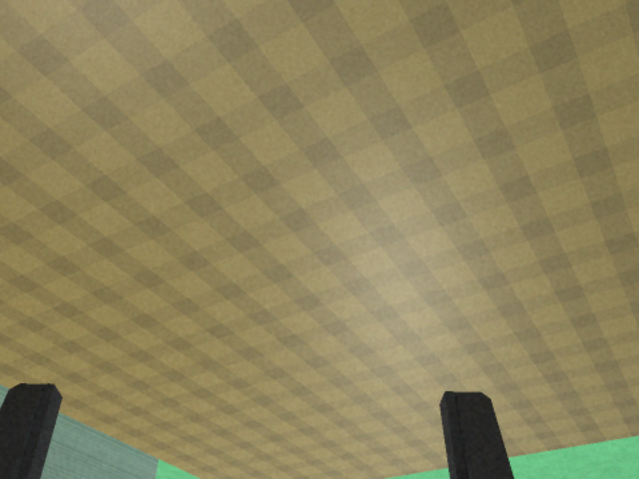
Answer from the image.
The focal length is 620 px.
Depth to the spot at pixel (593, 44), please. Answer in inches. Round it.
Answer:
~9 inches
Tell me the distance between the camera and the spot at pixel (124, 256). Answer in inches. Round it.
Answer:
~12 inches
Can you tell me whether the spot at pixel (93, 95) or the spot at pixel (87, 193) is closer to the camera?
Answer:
the spot at pixel (93, 95)
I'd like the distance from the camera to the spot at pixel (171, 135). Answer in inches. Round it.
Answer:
~10 inches
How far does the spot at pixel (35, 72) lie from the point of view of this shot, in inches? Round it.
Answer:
~9 inches
